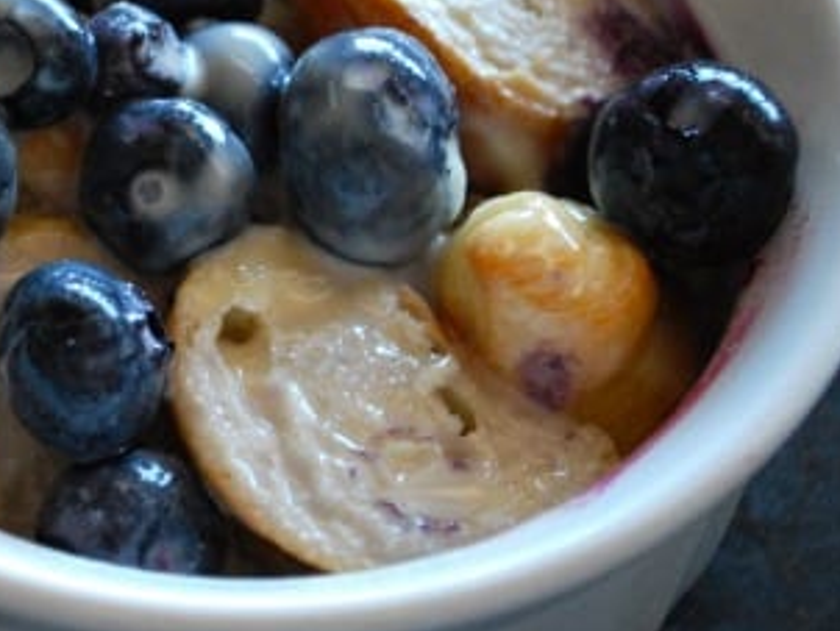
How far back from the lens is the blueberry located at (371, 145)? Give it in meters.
0.224 m.
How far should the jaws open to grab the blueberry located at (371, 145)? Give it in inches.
0.5 in.
